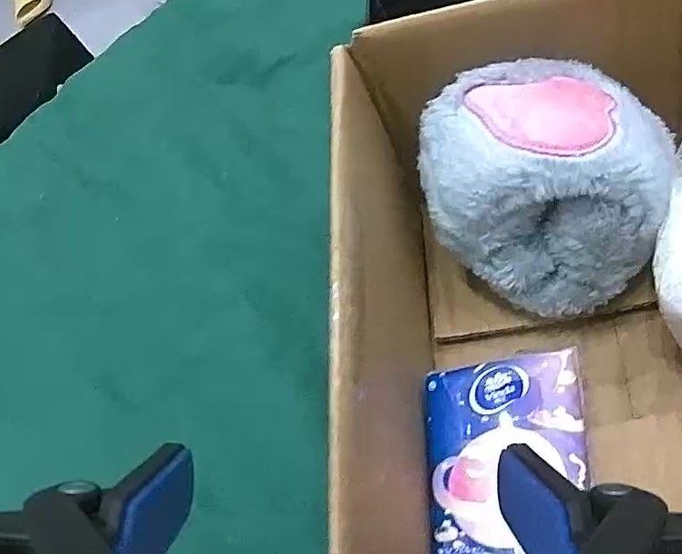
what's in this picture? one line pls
A gripper's two blue-padded fingers are over a green surface and an open cardboard box containing a grey plush and a blue and purple packet.
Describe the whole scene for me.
An open cardboard box sits on the right, holding a fluffy grey plush with a pink patch, a blue and purple printed packet, and part of a white object at the right edge. A green cloth-like surface covers the left side, with a few partly visible items in the top left corner. Two dark gripper fingers with blue pads reach in from the bottom of the frame.
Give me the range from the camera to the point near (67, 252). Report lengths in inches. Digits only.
15.4
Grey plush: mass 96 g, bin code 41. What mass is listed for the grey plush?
The grey plush is listed at 96 g.
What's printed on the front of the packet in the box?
It has a picture of a white cup on a blue and purple background, with an oval logo above it.
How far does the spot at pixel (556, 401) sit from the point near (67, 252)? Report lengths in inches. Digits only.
12.1
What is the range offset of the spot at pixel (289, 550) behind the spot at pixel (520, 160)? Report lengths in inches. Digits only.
2.3
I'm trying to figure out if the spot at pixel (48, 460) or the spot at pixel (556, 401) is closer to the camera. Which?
spot at pixel (556, 401)
